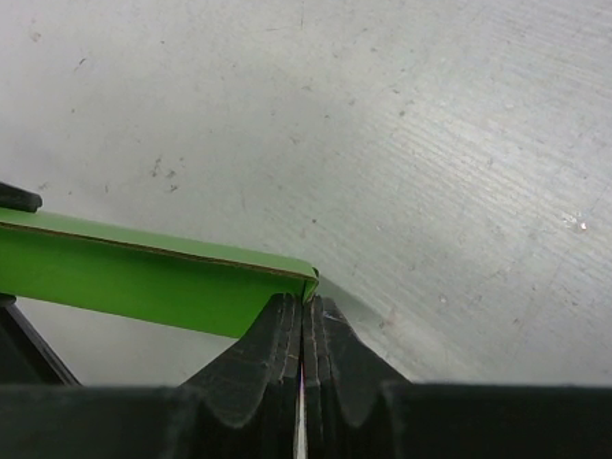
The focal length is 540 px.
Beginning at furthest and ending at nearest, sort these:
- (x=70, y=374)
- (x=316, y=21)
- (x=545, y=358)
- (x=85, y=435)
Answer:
(x=70, y=374)
(x=316, y=21)
(x=545, y=358)
(x=85, y=435)

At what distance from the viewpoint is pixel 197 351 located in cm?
25.3

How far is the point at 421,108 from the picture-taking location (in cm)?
22.3

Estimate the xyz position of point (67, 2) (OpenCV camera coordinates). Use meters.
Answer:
(-0.151, -0.144, 0.336)

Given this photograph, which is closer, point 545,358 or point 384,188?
point 545,358

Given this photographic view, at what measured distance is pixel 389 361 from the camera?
8.38 inches

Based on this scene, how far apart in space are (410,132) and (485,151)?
0.032m

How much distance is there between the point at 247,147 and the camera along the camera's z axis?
25.8 cm

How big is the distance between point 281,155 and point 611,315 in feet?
0.483

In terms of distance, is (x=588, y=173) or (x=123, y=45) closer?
(x=588, y=173)

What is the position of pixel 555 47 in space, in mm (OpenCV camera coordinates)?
(95, -69, 203)

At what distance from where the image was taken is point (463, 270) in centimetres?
20.6

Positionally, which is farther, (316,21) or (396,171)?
(316,21)

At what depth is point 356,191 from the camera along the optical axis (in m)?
0.230

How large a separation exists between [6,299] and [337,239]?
4.95 inches

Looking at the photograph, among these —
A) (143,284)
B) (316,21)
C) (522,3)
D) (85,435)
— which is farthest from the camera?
(316,21)

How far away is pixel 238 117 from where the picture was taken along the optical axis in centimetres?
26.3

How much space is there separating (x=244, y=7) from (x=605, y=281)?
0.207 metres

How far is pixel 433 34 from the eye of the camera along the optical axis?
225mm

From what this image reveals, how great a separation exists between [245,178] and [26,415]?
0.723 feet

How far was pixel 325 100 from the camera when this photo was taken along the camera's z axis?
0.243 m

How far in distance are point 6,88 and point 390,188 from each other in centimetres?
27.6

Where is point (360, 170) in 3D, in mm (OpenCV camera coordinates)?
(23, -25, 231)
